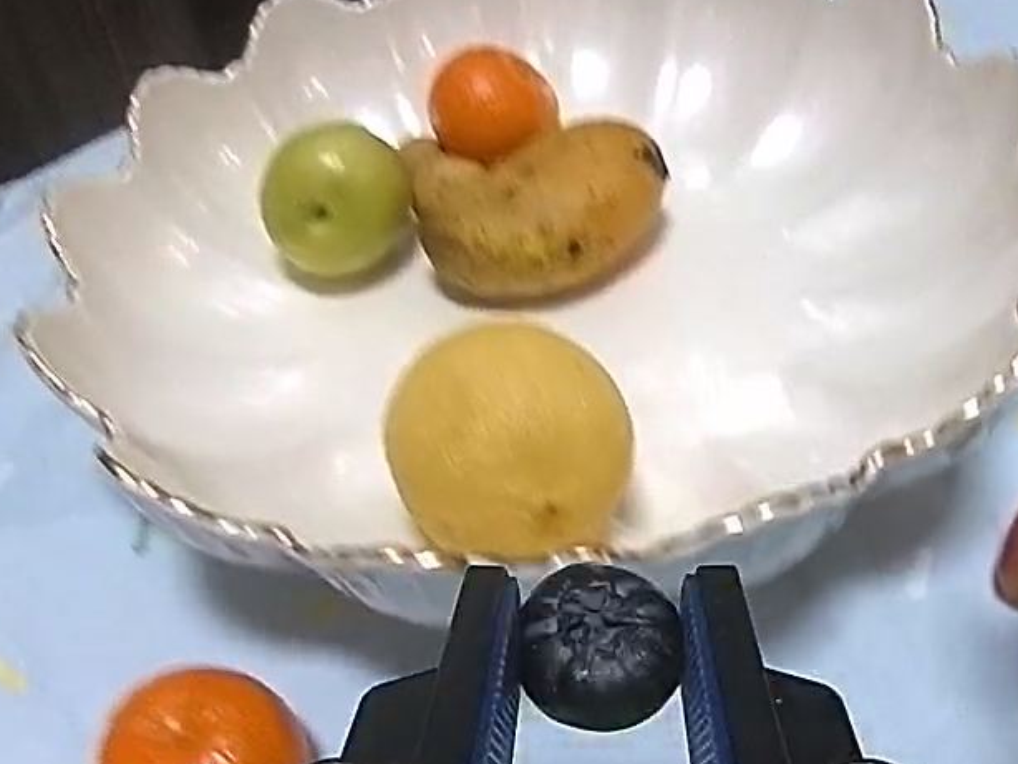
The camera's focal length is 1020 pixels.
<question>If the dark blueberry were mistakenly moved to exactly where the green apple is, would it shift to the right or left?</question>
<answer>Left</answer>
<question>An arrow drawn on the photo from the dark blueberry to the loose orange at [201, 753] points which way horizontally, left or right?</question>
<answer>Left</answer>
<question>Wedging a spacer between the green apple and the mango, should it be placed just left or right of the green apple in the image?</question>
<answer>Right</answer>
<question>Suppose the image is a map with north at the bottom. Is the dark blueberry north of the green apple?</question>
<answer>Yes</answer>
